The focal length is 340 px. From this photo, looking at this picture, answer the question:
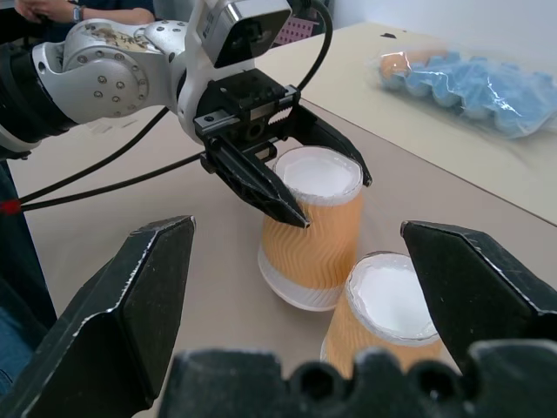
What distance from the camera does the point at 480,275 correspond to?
0.068 metres

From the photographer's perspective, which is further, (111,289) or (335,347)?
(335,347)

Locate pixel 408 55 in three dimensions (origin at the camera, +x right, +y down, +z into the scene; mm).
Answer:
(206, -232, 519)

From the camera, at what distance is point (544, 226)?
311 mm

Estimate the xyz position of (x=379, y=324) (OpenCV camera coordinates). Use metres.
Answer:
(0.050, 0.055, 0.160)

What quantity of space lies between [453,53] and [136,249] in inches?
24.42

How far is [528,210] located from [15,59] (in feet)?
1.452

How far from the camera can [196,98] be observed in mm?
228

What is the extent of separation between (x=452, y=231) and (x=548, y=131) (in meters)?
0.479

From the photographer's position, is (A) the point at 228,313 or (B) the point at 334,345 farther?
(A) the point at 228,313

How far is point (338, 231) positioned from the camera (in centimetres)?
20.7

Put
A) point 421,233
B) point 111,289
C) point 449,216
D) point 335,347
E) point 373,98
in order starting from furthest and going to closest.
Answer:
point 373,98 > point 449,216 > point 335,347 > point 421,233 > point 111,289

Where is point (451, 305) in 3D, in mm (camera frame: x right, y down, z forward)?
(41, 23, 79)

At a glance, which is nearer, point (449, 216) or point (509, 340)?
point (509, 340)

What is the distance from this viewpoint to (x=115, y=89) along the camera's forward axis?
236 mm

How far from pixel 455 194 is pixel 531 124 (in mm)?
146

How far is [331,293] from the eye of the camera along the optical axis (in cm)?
22.9

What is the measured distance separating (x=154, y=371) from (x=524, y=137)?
508 mm

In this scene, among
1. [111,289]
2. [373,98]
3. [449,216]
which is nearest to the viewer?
[111,289]

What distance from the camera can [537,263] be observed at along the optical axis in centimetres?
28.1

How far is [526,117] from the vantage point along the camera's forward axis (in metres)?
0.396

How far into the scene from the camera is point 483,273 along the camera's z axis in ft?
0.221

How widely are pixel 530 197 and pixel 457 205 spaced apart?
0.260ft
